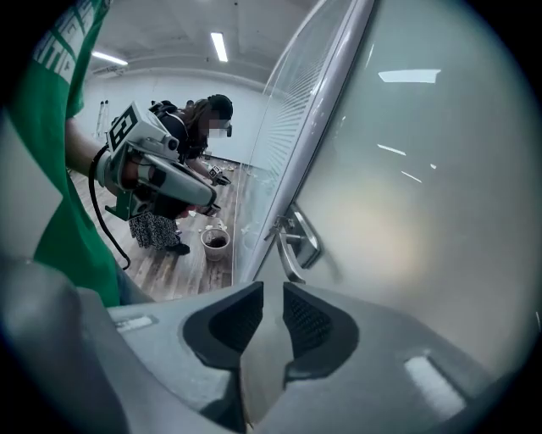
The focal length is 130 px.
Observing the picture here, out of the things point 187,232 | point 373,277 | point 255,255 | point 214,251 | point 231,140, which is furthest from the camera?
point 231,140

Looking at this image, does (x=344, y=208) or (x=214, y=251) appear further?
(x=214, y=251)

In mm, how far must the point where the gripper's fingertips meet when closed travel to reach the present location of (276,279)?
347

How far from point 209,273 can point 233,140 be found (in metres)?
3.56

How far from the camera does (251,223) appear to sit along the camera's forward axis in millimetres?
789

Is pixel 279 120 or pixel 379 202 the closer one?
pixel 379 202

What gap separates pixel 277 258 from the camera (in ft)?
1.42

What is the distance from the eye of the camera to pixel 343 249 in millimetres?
206

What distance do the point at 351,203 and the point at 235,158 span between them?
13.282ft

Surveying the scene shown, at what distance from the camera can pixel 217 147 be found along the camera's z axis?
339.0cm

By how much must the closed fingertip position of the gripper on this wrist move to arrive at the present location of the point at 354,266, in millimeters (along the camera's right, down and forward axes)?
(136, 28, 71)

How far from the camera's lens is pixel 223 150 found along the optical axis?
11.349ft

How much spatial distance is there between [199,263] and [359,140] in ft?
4.69

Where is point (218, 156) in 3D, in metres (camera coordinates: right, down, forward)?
(-1.698, -1.830, 3.562)

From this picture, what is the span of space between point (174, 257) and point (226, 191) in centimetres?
150.9

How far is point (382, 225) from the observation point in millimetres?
148

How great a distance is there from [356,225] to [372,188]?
2.56 inches

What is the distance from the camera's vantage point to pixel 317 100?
251 mm

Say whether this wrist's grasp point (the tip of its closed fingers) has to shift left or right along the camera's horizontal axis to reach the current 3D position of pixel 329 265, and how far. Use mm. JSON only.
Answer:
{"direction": "right", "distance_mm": 114}

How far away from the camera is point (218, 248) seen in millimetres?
1074

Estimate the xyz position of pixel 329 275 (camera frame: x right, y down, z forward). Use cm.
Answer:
(10.7, 11.4, 22.0)

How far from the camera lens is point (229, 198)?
2154 mm

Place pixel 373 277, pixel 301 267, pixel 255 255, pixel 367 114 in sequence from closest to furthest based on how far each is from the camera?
1. pixel 373 277
2. pixel 367 114
3. pixel 301 267
4. pixel 255 255

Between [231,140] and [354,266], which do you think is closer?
[354,266]

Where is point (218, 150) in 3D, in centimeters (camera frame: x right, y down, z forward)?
(-163.7, -196.9, 345.0)

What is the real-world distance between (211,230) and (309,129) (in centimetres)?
117.1

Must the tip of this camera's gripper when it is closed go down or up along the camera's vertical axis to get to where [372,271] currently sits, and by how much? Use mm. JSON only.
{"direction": "down", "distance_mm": 26}
